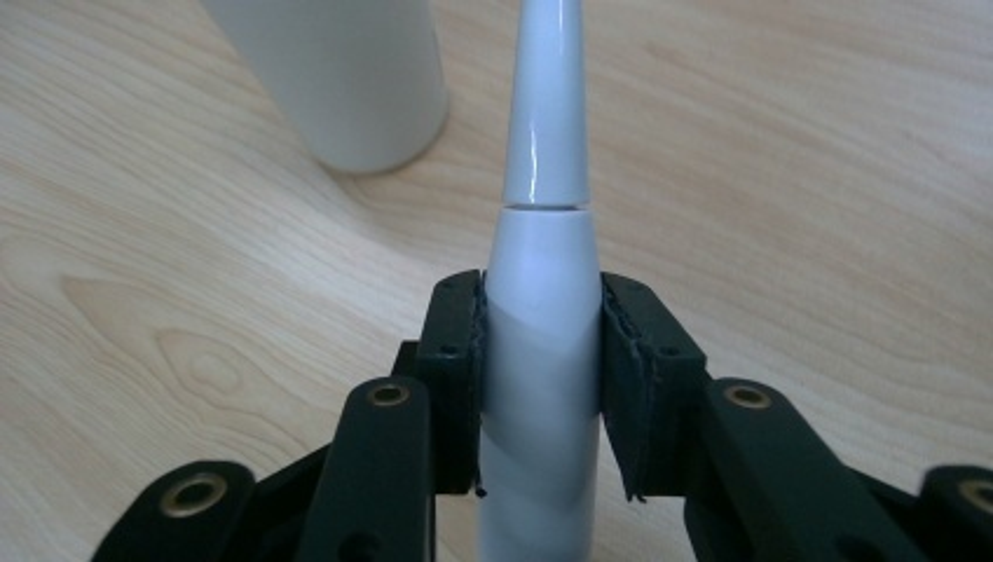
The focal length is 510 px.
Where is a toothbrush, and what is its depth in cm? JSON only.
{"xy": [539, 436], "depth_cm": 9.1}
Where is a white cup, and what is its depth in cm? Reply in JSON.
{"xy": [343, 59], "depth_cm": 16.5}
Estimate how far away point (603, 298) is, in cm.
9.5
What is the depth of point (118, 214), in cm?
23.0
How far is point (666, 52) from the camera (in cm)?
23.9
